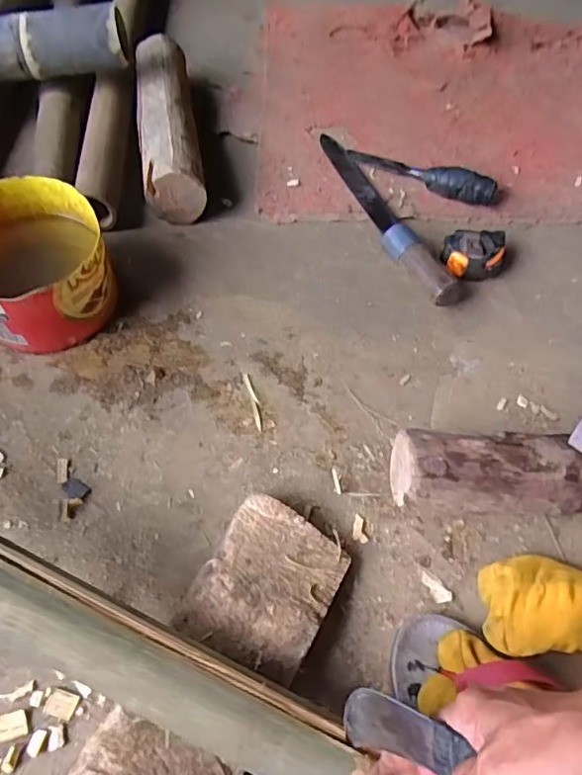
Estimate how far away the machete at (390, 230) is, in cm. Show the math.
Opposite edges: (319, 139), (458, 301)
True span across the view: about 26.3 cm
Span in pixels = sqrt((458 - 319)^2 + (301 - 139)^2) = 213 px
Focal length: about 550 px
Depth = focal length * true span / span in pixels = 550 * 26.3 / 213 = 67.9 cm
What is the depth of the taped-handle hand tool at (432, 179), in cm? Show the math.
Opposite edges: (347, 153), (500, 193)
True span across the view: about 20.3 cm
Span in pixels = sqrt((500 - 347)^2 + (193 - 153)^2) = 158 px
Depth = focal length * true span / span in pixels = 550 * 20.3 / 158 = 70.7 cm
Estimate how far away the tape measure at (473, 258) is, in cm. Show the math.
Opposite edges: (440, 255), (506, 255)
True span across the view: about 7.7 cm
Span in pixels = 506 - 440 = 66 px
Depth = focal length * true span / span in pixels = 550 * 7.7 / 66 = 64.2 cm
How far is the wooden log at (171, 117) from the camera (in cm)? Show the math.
Opposite edges: (152, 34), (179, 225)
True span across the view: about 25.0 cm
Span in pixels = sqrt((179 - 152)^2 + (225 - 34)^2) = 193 px
Depth = focal length * true span / span in pixels = 550 * 25.0 / 193 = 71.2 cm
